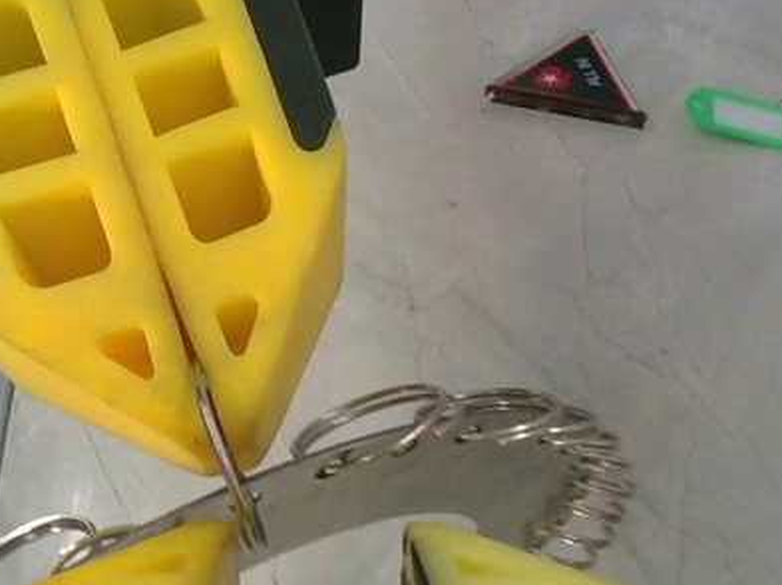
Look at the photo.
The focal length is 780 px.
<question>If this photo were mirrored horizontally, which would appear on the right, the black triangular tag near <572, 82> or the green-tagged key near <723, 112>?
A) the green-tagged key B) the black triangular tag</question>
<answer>B)</answer>
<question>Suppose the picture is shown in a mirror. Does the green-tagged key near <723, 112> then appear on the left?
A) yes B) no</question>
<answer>A)</answer>
